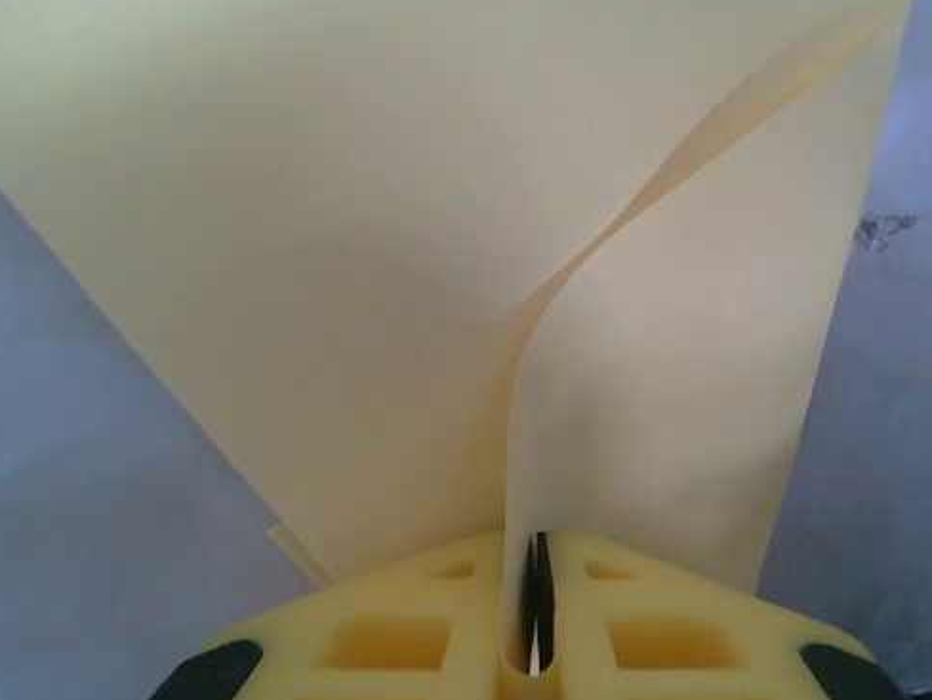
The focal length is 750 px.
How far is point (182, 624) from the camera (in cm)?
7.9
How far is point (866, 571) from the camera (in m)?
0.121
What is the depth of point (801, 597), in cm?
11.6
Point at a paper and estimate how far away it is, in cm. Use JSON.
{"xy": [315, 90], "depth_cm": 7.4}
